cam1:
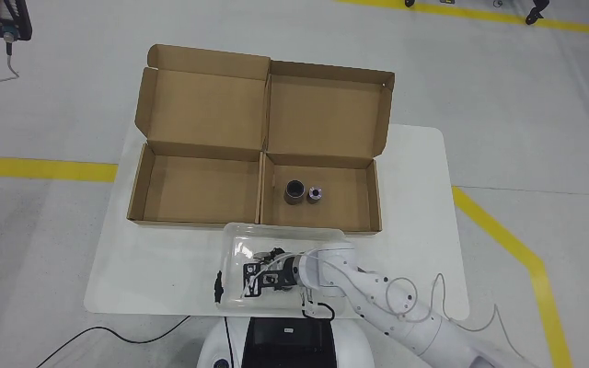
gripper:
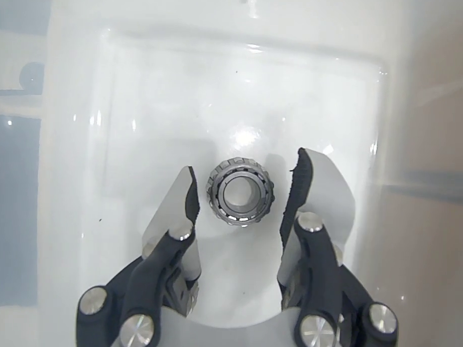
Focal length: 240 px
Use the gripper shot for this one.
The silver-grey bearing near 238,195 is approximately 3.9 centimetres in width.
